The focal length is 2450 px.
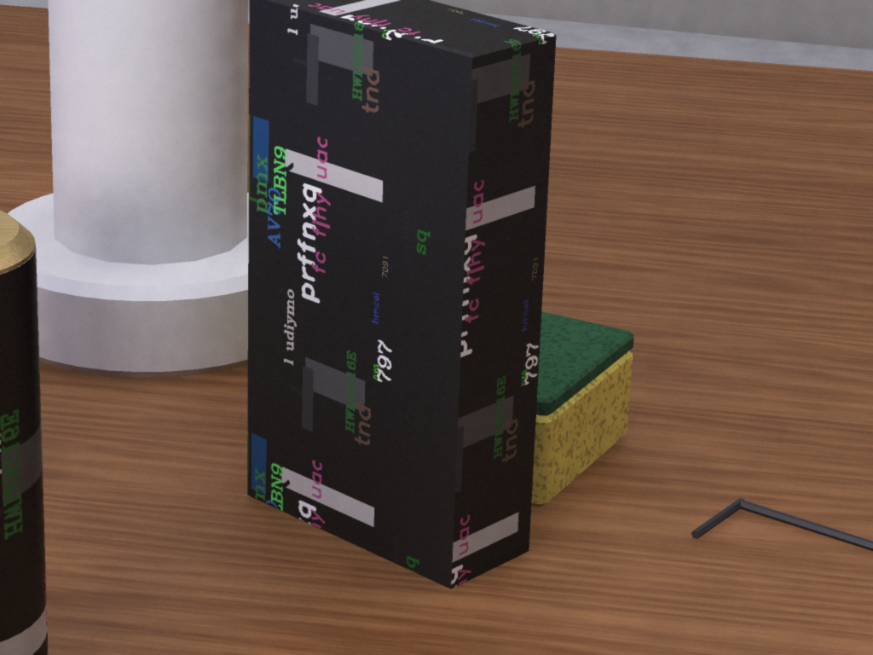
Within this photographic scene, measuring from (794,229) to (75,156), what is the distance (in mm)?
330

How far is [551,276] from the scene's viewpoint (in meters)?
0.984

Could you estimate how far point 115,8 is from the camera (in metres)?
0.848

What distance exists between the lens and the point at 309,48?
71.6 centimetres

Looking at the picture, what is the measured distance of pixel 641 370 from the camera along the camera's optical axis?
35.32 inches

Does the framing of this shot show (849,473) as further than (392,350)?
Yes

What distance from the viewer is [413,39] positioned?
686 mm

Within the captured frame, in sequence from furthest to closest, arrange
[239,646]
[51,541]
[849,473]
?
1. [849,473]
2. [51,541]
3. [239,646]

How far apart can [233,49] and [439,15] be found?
0.179m

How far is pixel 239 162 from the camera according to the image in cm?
89.4

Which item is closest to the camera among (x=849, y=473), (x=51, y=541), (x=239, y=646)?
(x=239, y=646)

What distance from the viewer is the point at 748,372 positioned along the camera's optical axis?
0.899 meters

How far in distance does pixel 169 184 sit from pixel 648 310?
20.0 cm

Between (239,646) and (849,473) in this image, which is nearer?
(239,646)

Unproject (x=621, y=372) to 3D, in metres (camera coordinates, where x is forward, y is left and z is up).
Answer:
(0.824, -0.062, -0.015)

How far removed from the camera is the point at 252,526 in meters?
0.769

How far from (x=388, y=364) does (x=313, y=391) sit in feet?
0.119

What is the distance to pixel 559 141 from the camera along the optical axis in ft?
3.779

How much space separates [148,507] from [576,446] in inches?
5.52

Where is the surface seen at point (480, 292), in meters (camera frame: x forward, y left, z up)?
(0.704, -0.013, 0.010)

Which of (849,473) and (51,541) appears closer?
(51,541)

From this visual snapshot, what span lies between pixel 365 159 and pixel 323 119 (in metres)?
0.019

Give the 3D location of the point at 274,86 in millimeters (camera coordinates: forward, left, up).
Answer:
(730, 48, 72)
